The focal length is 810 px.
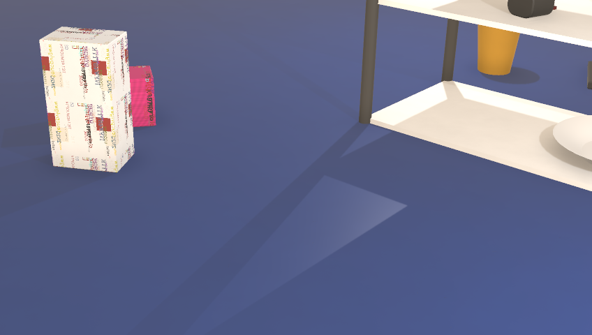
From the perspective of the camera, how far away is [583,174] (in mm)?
1071

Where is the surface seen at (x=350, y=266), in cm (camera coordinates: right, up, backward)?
(5.7, -10.5, -86.3)

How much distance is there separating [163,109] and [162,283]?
0.495m

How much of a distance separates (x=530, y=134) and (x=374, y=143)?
0.233 m

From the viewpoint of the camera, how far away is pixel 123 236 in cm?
90.9

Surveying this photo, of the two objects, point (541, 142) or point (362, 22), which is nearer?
point (541, 142)

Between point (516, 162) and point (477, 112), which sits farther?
point (477, 112)

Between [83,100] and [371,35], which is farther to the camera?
[371,35]

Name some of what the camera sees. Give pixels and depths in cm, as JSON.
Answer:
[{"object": "box", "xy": [88, 98], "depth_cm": 102.2}]

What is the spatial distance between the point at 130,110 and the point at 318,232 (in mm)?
328

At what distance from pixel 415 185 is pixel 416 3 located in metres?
0.268

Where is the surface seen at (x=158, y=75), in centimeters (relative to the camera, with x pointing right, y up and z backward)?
(-24.0, 16.2, -142.5)

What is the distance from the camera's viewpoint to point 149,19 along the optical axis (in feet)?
5.780

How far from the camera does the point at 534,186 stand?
1052 millimetres

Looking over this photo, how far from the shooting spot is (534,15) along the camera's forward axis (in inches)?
42.24

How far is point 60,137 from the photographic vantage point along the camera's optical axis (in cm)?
105.2

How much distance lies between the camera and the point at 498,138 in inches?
46.37

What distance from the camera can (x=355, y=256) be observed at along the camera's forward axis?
0.883m
